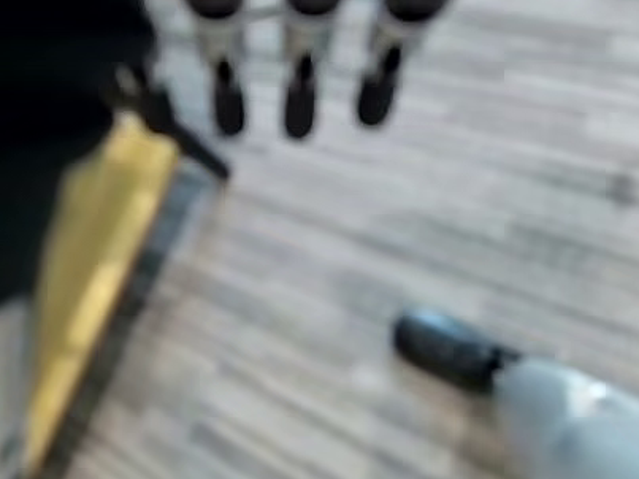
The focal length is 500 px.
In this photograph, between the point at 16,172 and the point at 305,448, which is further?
the point at 305,448

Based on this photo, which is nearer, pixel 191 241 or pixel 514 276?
pixel 514 276

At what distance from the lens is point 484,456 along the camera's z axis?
57.4 cm

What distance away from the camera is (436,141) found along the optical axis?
0.68 metres

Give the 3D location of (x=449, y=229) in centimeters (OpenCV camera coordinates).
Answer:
(16.2, -1.4, 64.3)

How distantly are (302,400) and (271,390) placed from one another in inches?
1.64

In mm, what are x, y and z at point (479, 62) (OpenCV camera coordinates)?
(216, -241, 689)

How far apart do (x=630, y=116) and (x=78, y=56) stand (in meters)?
0.70

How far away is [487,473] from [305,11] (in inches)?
22.19

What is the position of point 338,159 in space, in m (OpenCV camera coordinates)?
(0.027, -0.115, 0.708)

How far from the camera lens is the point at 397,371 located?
0.62 m

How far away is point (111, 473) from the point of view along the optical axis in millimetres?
676

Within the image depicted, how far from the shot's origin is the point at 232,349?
677 mm

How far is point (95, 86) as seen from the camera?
0.07 meters

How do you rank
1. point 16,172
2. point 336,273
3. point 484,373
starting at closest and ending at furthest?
point 16,172, point 484,373, point 336,273

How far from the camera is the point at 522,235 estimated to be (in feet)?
2.03

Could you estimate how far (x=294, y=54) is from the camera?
0.16 metres

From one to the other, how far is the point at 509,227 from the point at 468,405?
21.3 cm

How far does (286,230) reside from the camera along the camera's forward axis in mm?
701

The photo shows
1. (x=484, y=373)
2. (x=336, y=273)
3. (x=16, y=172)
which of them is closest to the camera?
(x=16, y=172)

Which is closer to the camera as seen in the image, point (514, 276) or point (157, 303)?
point (514, 276)

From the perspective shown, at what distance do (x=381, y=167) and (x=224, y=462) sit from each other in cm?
43.5

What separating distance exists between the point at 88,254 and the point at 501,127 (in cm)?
57.0
